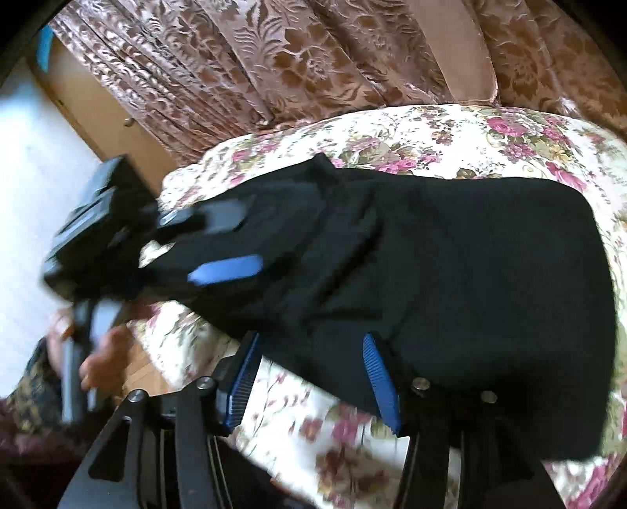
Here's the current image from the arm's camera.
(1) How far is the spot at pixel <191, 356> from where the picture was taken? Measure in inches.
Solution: I'd estimate 9.5 in.
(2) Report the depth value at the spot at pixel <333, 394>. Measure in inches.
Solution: Approximately 5.7 in.
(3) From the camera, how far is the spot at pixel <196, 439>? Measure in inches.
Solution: The spot at pixel <196, 439> sits about 1.8 in away.
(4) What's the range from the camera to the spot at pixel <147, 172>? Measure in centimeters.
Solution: Somewhere near 125.1 cm.
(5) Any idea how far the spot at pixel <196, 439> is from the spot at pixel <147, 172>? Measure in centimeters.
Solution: I get 177.7 cm.
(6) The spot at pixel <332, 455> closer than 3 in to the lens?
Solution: nope
